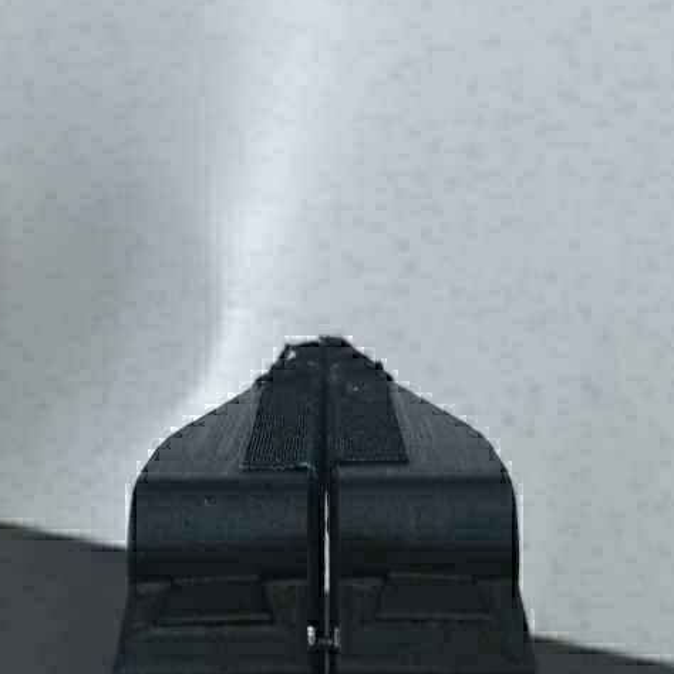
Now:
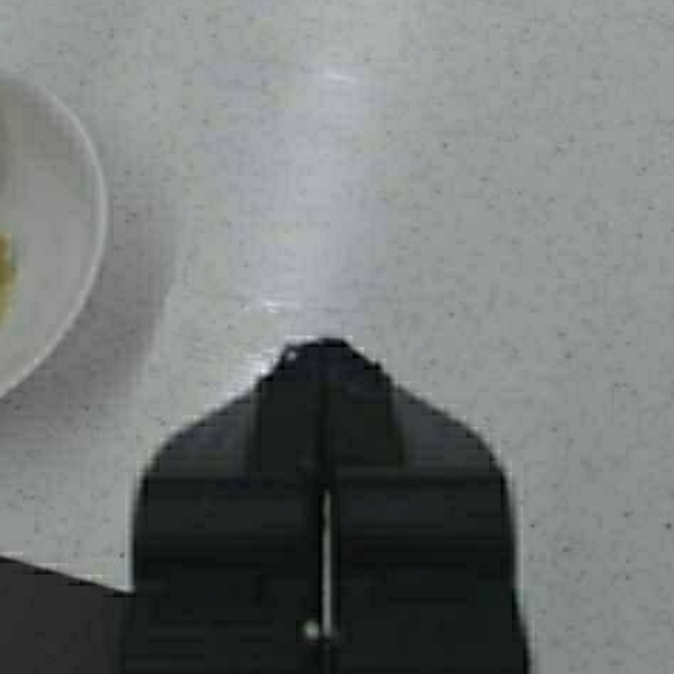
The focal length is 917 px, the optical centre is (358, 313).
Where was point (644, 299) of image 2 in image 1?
[480, 208]
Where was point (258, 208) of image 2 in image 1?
[113, 146]
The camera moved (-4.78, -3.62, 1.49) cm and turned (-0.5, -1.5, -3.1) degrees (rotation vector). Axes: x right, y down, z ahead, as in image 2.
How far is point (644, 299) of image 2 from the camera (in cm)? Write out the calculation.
Match in image 1: (480, 208)
Lens distortion: small
Without the rotation = (480, 208) rotated by (0.5, 1.5, 3.1) degrees = (510, 207)
Shift in x = 510 - 644 = -134 px
Pixels from centre = 510 - 358 = 152 px
Depth = (focal length · move right - pixels from centre · move ahead) / shift = (917 · (-4.78) - 152 · 1.49) / (-134) = (-4383.26 - 226.48) / (-134) = -4609.74 / (-134) = 34.4 cm
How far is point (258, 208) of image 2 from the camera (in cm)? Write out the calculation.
Match in image 1: (113, 146)
Lens distortion: small
Without the rotation = (113, 146) rotated by (0.5, 1.5, 3.1) degrees = (148, 127)
Shift in x = 148 - 258 = -110 px
Pixels from centre = 148 - 358 = -210 px
Depth = (focal length · move right - pixels from centre · move ahead) / shift = (917 · (-4.78) - (-210) · 1.49) / (-110) = (-4383.26 - (-312.9)) / (-110) = -4070.36 / (-110) = 37.0 cm
